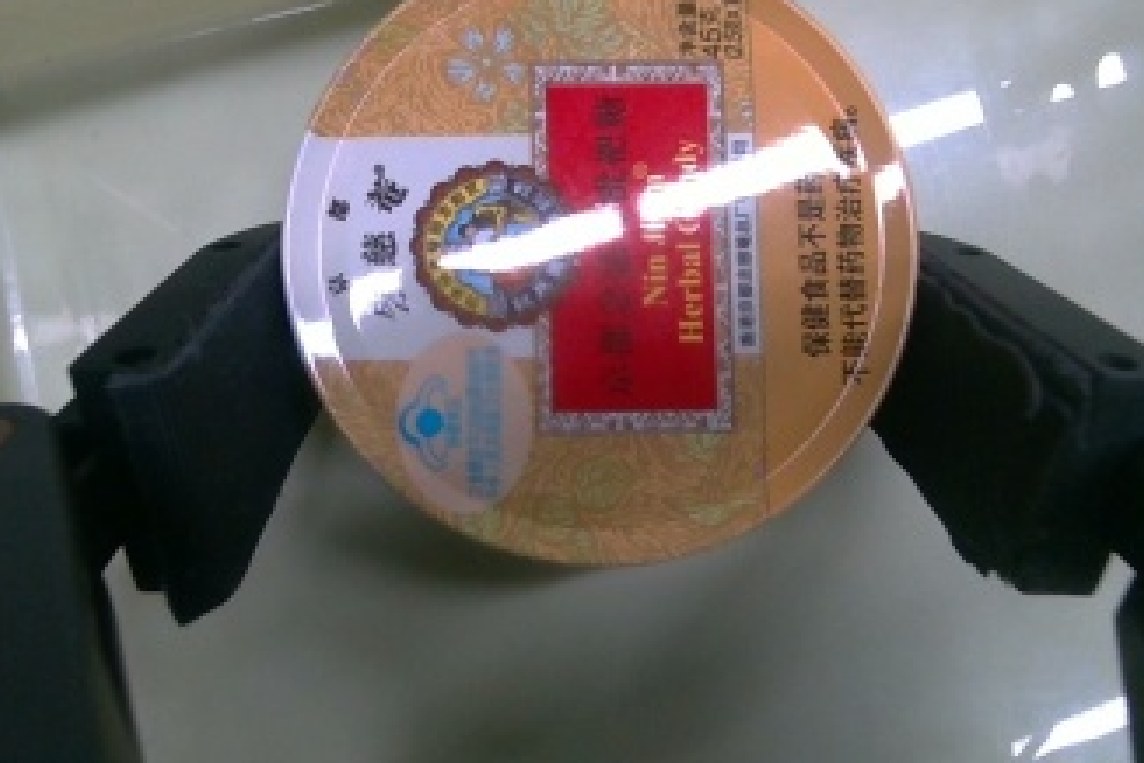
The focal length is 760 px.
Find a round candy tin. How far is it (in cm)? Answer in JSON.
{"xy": [599, 236], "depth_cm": 7.5}
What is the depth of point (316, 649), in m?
0.101
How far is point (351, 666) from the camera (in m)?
0.101
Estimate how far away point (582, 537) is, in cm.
7.4
